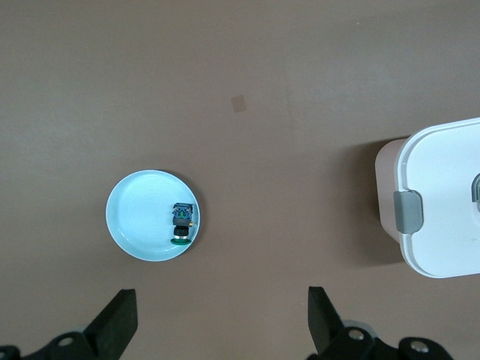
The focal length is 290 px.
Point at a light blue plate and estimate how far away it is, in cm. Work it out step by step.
Pixel: (140, 202)
Edge pixels: (153, 170), (153, 260)
Apparent span = 260 - 170 = 90 px
True span: about 18.2 cm
Depth = focal length * true span / apparent span = 290 * 18.2 / 90 = 58.6 cm
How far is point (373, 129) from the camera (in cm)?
56.0
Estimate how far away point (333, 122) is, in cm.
55.9
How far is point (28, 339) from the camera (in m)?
0.629
